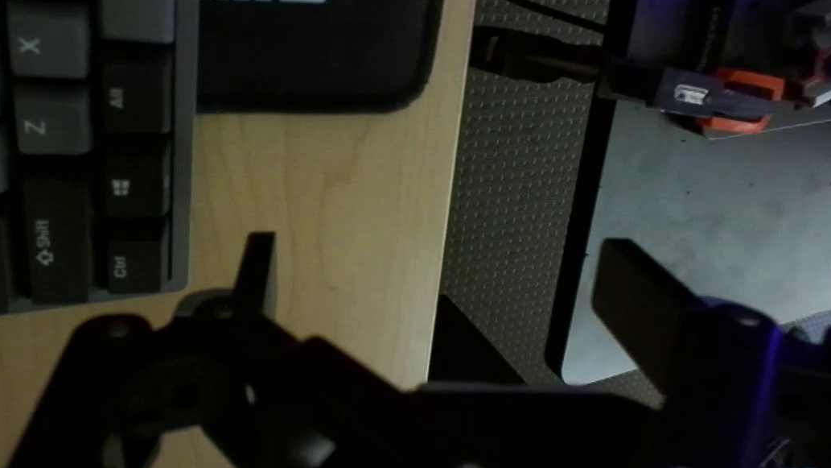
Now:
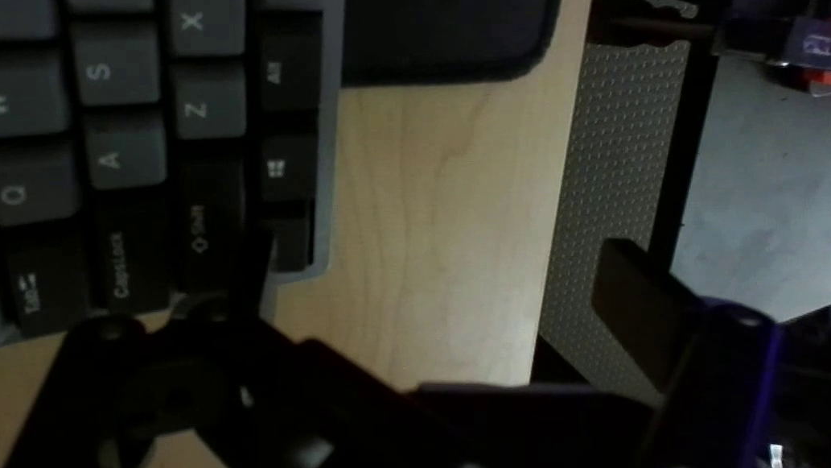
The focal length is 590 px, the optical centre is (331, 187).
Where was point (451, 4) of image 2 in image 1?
[327, 41]
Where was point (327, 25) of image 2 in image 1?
[179, 57]
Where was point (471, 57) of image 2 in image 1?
[350, 91]
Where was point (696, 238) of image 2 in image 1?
hidden
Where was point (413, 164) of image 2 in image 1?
[297, 188]
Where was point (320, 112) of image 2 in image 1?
[180, 138]
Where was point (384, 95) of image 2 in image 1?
[265, 122]
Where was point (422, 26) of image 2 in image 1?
[299, 60]
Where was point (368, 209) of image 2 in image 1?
[251, 229]
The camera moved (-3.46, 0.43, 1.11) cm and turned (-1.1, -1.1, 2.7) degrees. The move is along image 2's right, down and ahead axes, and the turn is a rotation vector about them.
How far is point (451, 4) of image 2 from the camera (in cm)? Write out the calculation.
Match in image 1: (327, 41)
Lens distortion: small
Corrected for the turn = (327, 41) rotated by (1.1, 1.1, -2.7) degrees = (331, 29)
Parallax in x = 331 - 451 = -120 px
Pixels from centre = 331 - 331 = 0 px
Depth = (focal length * move right - pixels from centre * move ahead) / parallax = (590 * (-3.46) - 0 * 1.11) / (-120) = (-2041.4 - 0) / (-120) = -2041.4 / (-120) = 17.0 cm
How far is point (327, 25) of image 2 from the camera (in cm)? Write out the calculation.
Match in image 1: (179, 57)
Lens distortion: small
Corrected for the turn = (179, 57) rotated by (1.1, 1.1, -2.7) degrees = (184, 53)
Parallax in x = 184 - 327 = -143 px
Pixels from centre = 184 - 331 = -147 px
Depth = (focal length * move right - pixels from centre * move ahead) / parallax = (590 * (-3.46) - (-147) * 1.11) / (-143) = (-2041.4 - (-163.17)) / (-143) = -1878.23 / (-143) = 13.1 cm
